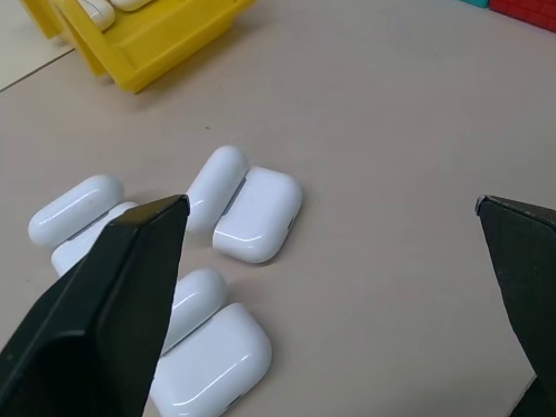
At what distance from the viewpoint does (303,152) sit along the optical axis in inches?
9.84

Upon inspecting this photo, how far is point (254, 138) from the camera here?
0.861 ft

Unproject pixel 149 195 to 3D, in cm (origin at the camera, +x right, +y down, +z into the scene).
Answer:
(-7.2, -0.8, 25.0)

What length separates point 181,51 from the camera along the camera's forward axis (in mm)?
287

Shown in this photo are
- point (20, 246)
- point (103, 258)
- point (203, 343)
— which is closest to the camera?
point (103, 258)

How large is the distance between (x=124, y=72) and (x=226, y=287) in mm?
157

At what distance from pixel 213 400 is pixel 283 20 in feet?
0.868

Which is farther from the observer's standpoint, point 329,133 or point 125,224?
point 329,133

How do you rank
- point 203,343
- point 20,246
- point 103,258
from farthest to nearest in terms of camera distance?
point 20,246
point 203,343
point 103,258

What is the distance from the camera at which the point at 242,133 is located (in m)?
0.266

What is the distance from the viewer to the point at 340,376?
0.176 metres

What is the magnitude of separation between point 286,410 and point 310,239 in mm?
78

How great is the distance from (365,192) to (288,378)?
9.9 centimetres

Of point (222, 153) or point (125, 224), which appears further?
point (222, 153)

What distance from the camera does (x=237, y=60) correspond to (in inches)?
12.01

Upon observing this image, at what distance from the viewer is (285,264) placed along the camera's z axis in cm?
21.1

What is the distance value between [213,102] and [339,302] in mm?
159

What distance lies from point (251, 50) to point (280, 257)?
16.7cm

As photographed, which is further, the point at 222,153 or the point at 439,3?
the point at 439,3

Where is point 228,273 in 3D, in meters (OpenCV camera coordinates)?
(-0.023, 0.031, 0.214)

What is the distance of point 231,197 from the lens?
0.216 m

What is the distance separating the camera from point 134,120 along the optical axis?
0.288 meters

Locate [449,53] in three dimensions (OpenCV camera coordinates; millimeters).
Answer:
(109, -100, 274)
